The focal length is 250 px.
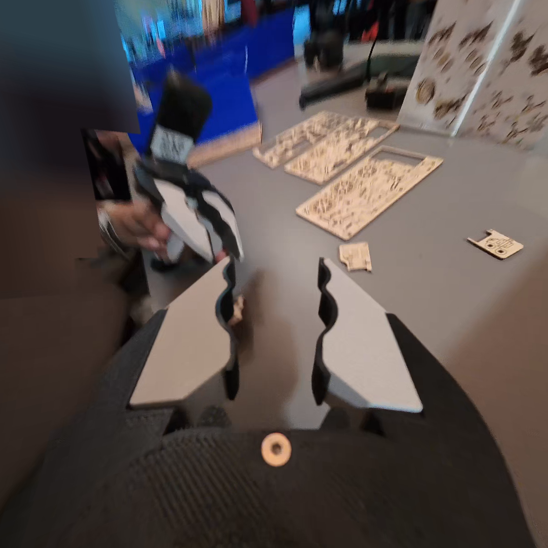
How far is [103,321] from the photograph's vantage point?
0.893 feet

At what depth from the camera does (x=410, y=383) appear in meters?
0.066

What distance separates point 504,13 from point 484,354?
0.342 metres

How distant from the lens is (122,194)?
730mm

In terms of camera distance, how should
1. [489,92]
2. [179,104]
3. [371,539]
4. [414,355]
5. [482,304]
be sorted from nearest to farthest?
[371,539] < [414,355] < [482,304] < [179,104] < [489,92]

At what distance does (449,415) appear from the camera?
5.8 cm

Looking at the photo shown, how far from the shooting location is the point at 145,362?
0.236 ft

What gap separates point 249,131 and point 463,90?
0.382 meters

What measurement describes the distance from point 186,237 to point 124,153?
2.200 feet

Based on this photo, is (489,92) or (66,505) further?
(489,92)

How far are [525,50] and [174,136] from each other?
1.207 feet

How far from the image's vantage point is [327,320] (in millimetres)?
108

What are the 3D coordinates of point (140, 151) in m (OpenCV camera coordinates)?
(-0.303, -0.277, 0.573)

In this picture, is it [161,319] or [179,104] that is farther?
[179,104]

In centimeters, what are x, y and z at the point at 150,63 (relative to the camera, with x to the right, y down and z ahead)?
(-51.6, -87.8, 106.2)

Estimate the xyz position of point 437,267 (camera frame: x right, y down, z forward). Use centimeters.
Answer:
(14.3, -0.5, 21.3)

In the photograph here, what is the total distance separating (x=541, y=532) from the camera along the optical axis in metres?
0.110

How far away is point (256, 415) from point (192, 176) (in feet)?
0.836

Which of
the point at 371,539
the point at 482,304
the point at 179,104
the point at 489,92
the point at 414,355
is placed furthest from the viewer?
the point at 489,92

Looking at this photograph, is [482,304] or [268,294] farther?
[268,294]

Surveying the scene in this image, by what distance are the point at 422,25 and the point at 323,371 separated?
2695mm

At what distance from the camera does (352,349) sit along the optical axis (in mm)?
75

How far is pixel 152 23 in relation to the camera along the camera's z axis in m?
4.521
